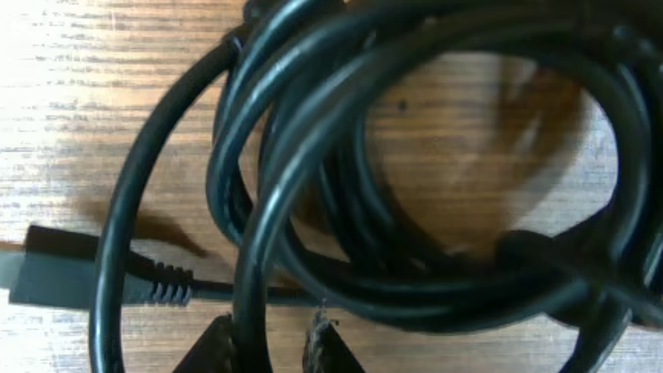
In camera coordinates, the spot at (597, 307) has a depth of 4.7 inches.
In camera coordinates, the spot at (390, 370) has a depth of 6.4 inches.
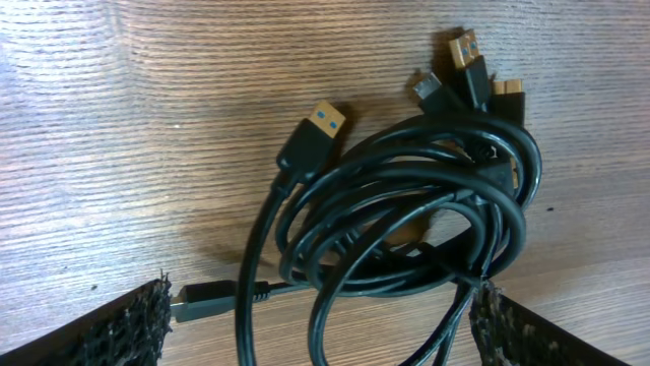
In camera coordinates, the spot at (536, 293) has a depth of 9.8 inches.
In camera coordinates, the spot at (78, 181) has a depth of 5.1 inches.
